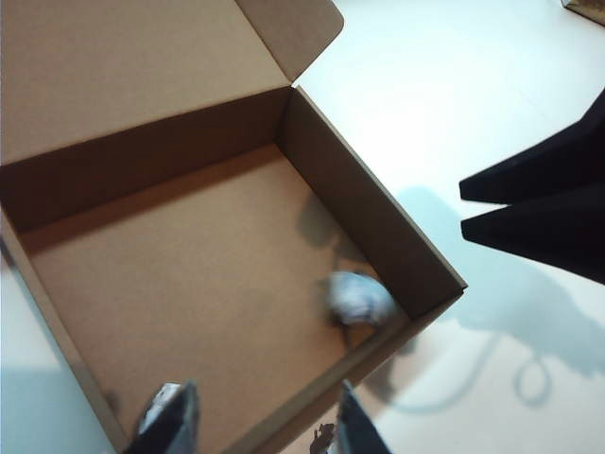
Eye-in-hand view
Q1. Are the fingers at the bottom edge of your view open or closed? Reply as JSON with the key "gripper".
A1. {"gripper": "open"}

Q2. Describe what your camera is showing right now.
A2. An open brown cardboard box sits on a pale surface with a blurred whitish lump and a small silvery-white object inside, while black pointed fingers reach in from the right and blurry fingers show at the bottom edge.

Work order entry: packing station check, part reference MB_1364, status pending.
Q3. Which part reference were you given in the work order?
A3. The part reference is MB_1364.

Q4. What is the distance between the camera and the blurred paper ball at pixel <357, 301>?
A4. 10.7 inches

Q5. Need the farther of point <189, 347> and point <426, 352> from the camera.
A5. point <426, 352>

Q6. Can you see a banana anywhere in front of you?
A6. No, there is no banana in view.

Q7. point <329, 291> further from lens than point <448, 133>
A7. no

